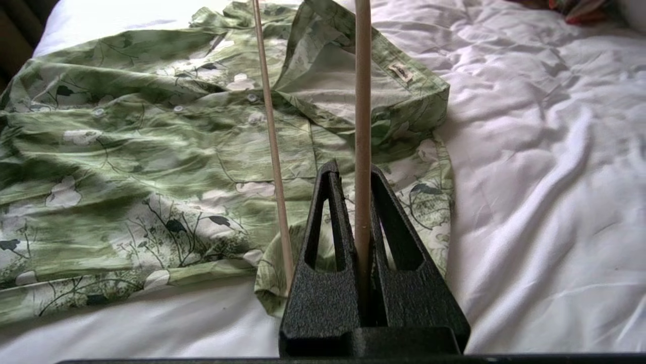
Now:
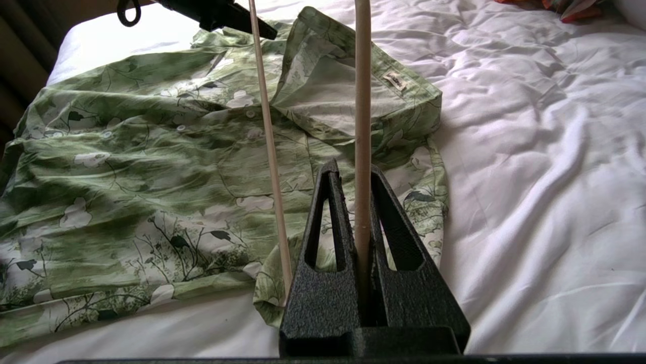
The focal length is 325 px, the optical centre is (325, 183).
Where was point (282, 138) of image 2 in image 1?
[285, 124]
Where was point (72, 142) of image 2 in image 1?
[61, 118]
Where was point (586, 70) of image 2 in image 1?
[590, 71]
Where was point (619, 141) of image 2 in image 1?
[622, 143]
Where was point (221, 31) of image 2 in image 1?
[221, 12]
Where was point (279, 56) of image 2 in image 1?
[282, 41]
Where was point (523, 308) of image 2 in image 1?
[528, 304]
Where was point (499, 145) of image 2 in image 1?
[505, 141]
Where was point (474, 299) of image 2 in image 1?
[480, 294]
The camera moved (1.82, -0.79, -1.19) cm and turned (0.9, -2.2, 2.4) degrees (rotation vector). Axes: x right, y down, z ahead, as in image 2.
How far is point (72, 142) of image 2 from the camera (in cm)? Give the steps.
Match in image 1: (61, 118)
Lens distortion: small
Corrected for the turn = (61, 118) rotated by (-0.9, 2.2, -2.4) degrees = (79, 136)
Shift in x = 79 - 72 = 7 px, too small to triangulate
Depth ≈ 44.7 cm
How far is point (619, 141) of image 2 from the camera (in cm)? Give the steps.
Match in image 1: (622, 143)
Lens distortion: small
Corrected for the turn = (622, 143) rotated by (-0.9, 2.2, -2.4) degrees = (643, 134)
Shift in x = 643 - 619 = 24 px
Pixels from centre = 643 - 325 = 318 px
Depth = (focal length * move right - pixels from centre * move ahead) / shift = (325 * 1.82 - 318 * (-1.19)) / 24 = (591.5 - (-378.42)) / 24 = 969.92 / 24 = 40.4 cm
